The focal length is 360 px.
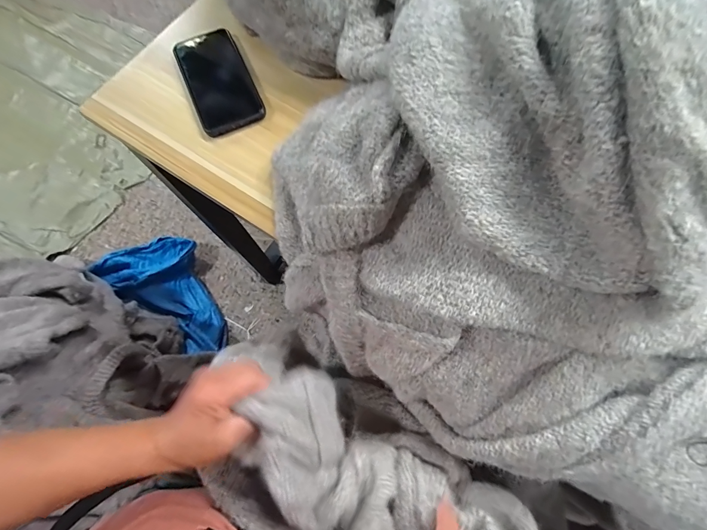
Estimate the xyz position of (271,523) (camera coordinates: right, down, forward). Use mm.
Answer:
(-74, 233, 322)

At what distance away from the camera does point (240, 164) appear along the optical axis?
42.9 cm

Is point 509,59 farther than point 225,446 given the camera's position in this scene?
No

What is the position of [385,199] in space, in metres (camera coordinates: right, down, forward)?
(0.024, -0.050, 0.274)

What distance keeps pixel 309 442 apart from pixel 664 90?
0.345 meters

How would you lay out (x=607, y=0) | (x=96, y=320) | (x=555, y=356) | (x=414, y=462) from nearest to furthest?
(x=607, y=0) → (x=555, y=356) → (x=414, y=462) → (x=96, y=320)

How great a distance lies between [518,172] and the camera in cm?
24.7

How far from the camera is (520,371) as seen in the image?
291 millimetres

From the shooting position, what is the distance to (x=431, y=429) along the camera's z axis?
0.359 metres

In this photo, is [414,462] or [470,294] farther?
[414,462]

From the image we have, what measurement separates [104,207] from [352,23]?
1.132 meters

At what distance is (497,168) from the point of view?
243 millimetres

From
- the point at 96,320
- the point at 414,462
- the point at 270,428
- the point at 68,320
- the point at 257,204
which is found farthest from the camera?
the point at 96,320

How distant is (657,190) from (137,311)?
44.19 inches

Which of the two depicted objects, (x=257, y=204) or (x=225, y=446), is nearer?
(x=225, y=446)

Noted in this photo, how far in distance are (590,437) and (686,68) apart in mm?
253

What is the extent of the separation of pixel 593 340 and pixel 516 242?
96 millimetres

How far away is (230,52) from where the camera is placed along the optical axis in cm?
45.9

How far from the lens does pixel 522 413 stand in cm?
29.2

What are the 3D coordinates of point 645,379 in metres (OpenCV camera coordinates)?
(0.238, 0.094, 0.292)

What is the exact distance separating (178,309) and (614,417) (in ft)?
3.478

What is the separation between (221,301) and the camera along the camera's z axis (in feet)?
3.545

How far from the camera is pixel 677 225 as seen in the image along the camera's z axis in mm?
201
